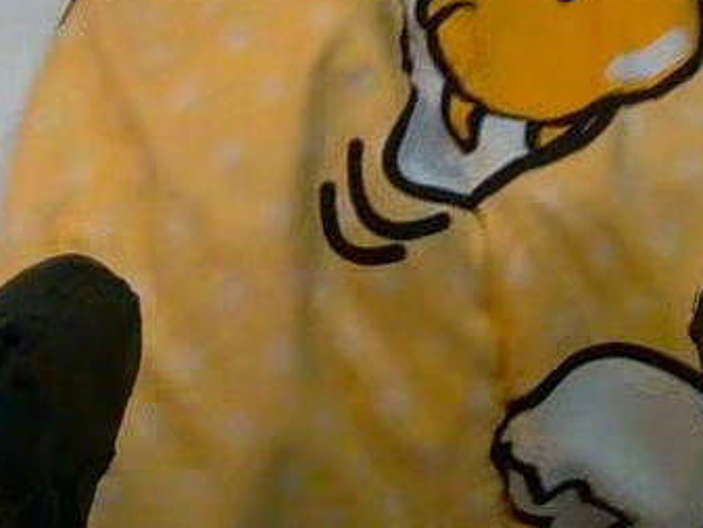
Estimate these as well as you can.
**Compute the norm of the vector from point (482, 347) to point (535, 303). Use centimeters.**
2.3 cm

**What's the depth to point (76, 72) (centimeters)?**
30.8 cm

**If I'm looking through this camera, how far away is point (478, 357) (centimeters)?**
29.3 cm

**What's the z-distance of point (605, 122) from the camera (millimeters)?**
302 mm

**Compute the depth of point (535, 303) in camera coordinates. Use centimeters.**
29.1 cm

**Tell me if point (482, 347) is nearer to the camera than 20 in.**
yes

